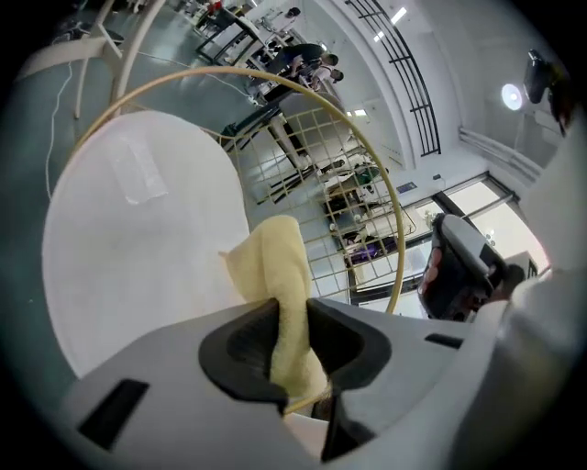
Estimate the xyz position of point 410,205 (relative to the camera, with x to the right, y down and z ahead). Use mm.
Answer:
(2759, -611, 2586)

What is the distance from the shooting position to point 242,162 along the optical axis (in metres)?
1.051

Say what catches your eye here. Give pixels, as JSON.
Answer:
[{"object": "cloth", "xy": [281, 271]}]

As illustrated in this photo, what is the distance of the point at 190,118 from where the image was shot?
66.9 centimetres

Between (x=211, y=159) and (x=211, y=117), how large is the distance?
3.783 feet

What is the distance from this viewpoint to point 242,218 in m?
0.275

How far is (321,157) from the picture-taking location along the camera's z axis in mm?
709

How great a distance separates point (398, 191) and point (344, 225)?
1764 mm

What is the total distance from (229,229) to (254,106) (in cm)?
242.6

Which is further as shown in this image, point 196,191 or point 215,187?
point 215,187

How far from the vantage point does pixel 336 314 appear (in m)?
0.085

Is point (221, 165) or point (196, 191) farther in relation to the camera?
point (221, 165)

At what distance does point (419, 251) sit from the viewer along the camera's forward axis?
197.4 centimetres

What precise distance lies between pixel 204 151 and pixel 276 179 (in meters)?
1.308

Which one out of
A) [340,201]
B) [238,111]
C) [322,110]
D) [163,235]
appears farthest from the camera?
[340,201]

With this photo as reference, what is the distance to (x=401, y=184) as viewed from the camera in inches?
109.95

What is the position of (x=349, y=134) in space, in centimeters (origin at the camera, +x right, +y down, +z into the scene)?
(27.9, -46.5, 55.0)

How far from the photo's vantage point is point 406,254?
209.4 centimetres
